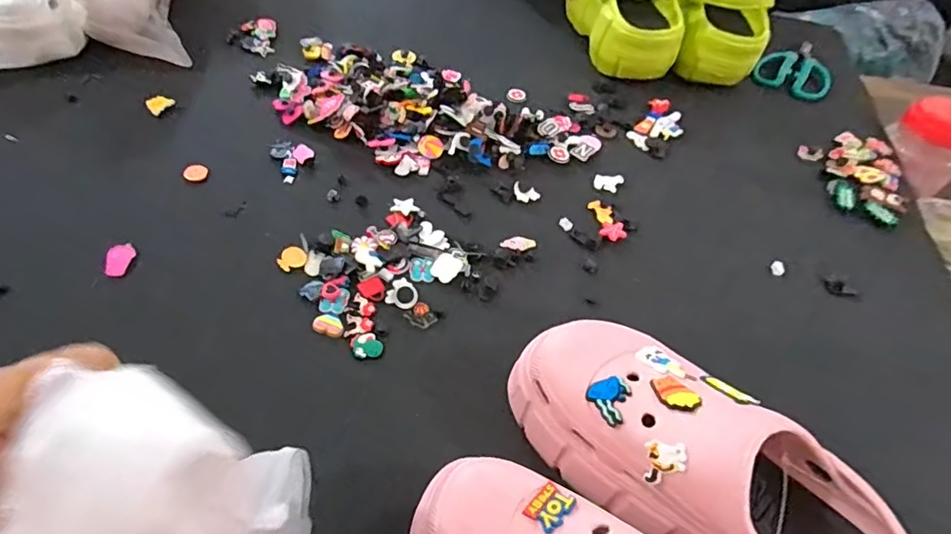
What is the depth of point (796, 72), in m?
0.703
